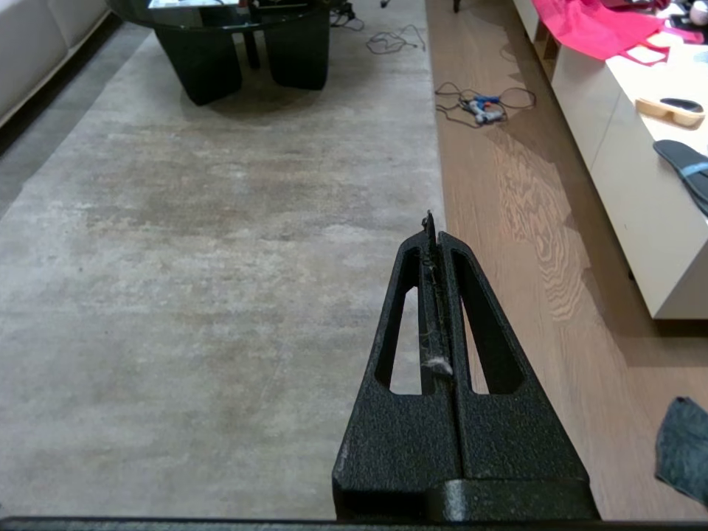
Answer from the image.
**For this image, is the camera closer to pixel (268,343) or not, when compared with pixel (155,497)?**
No

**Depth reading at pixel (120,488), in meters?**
1.01 m

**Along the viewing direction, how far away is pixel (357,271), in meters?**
1.36 m

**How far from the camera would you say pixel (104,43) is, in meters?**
2.41 m

